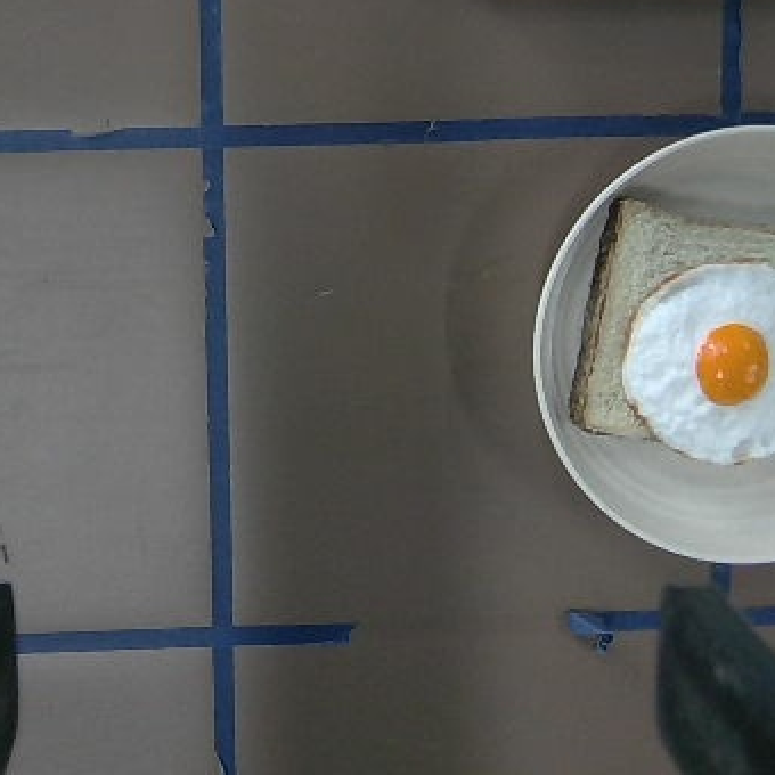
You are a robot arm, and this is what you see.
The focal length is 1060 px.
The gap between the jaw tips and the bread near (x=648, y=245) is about 35.6 centimetres.
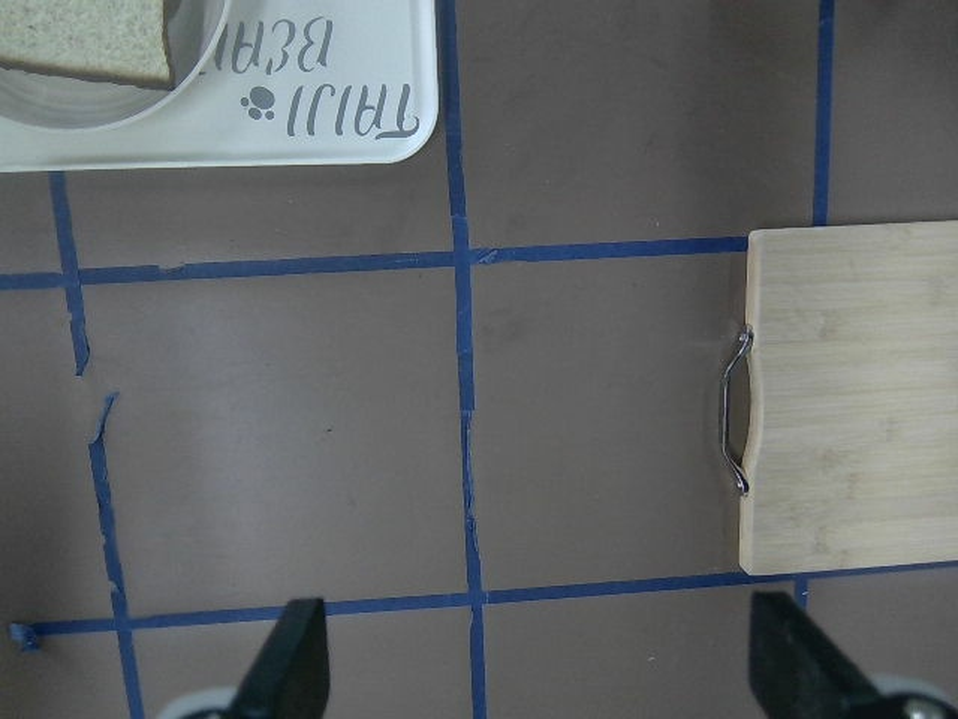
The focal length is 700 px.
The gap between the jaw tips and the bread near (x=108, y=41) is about 37.5 centimetres.
